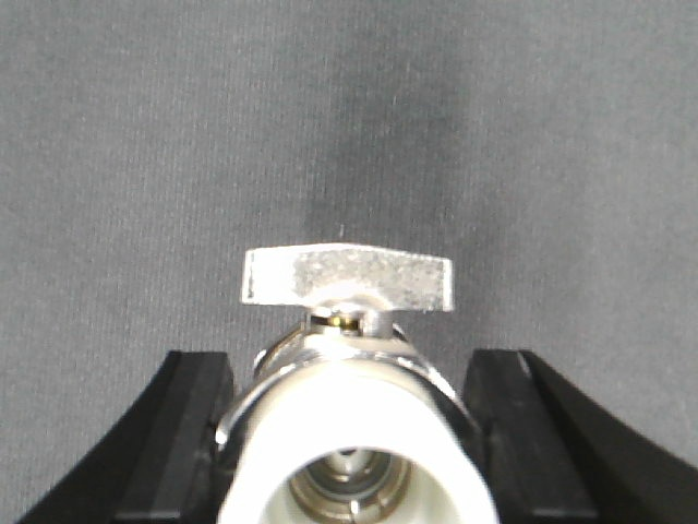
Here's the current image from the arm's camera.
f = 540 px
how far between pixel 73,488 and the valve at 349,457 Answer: 5.1 centimetres.
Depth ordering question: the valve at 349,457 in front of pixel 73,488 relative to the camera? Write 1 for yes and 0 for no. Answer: 0
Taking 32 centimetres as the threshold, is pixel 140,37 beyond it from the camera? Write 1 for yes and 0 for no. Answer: 0
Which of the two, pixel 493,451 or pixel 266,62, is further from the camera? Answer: Pixel 266,62.
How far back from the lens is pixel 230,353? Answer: 23.7 centimetres.
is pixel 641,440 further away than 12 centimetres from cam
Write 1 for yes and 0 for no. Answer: 0
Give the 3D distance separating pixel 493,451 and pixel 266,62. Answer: 20.2 centimetres.
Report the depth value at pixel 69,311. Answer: 23.9 centimetres.
